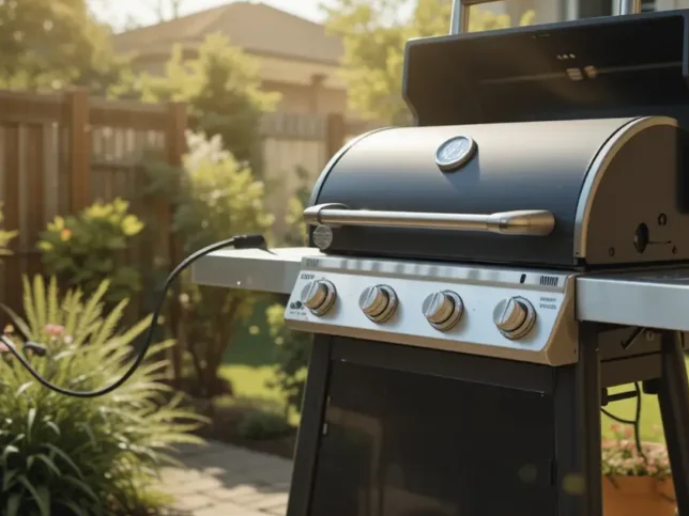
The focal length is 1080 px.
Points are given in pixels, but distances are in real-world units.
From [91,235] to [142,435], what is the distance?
186cm

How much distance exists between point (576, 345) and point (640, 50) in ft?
2.27

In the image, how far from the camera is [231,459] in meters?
4.75

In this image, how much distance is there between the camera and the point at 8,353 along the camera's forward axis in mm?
3854

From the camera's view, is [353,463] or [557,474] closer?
[557,474]

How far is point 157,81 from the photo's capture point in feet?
41.6

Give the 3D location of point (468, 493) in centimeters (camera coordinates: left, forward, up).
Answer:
(-24, 212, -46)

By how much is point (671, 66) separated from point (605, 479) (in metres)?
1.44

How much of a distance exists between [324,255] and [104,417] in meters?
1.53

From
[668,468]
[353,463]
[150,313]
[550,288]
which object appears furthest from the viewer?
[150,313]

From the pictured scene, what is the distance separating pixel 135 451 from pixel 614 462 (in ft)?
5.18

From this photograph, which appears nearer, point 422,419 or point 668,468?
point 422,419

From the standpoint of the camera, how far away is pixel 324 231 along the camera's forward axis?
7.88ft

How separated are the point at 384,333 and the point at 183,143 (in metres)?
4.33

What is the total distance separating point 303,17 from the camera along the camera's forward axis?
71.1 ft

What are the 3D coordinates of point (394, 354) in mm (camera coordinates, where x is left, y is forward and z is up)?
(-104, 2264, -202)

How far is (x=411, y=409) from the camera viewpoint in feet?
7.34

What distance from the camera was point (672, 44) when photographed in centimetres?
215

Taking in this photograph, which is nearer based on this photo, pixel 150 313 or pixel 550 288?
pixel 550 288

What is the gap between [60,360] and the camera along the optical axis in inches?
150

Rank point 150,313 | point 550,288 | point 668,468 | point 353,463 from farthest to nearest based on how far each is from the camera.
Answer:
point 150,313 → point 668,468 → point 353,463 → point 550,288

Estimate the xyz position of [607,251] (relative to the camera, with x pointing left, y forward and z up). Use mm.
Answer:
(-481, 1958, 12)

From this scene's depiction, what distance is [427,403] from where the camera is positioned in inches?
86.7
